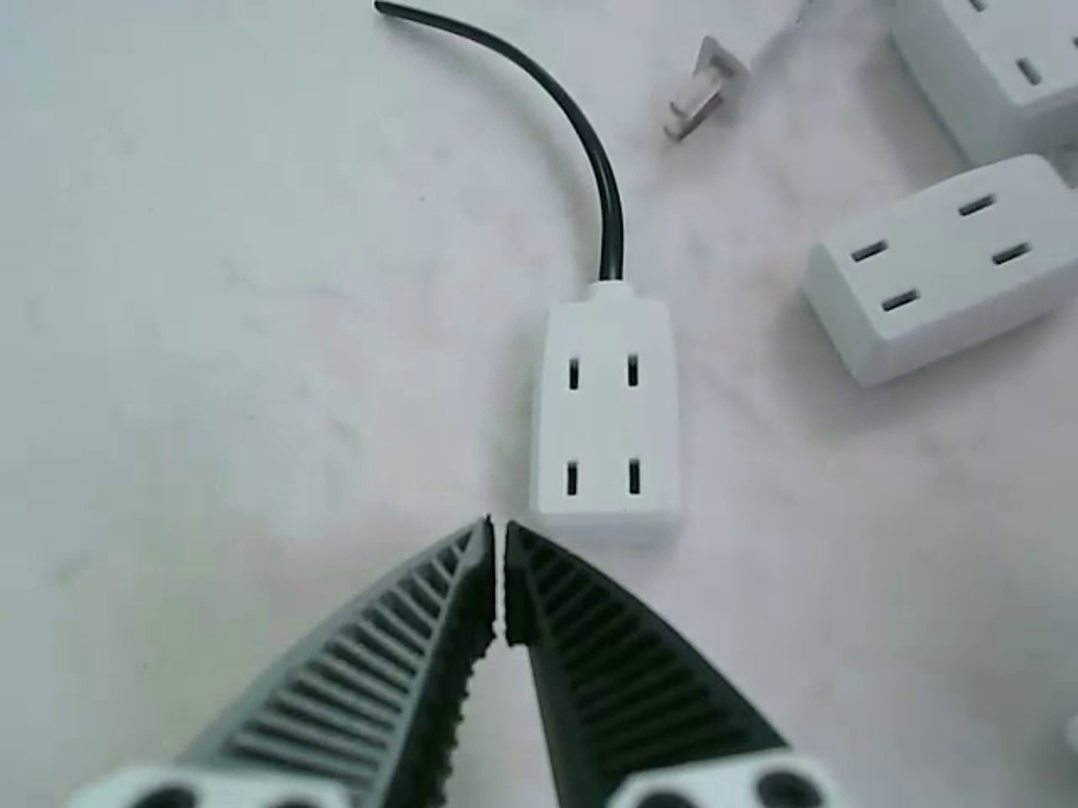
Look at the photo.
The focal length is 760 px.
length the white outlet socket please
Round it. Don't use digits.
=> six centimetres
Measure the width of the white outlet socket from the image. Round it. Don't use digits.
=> three centimetres
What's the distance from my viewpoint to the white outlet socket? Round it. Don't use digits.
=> fifteen centimetres
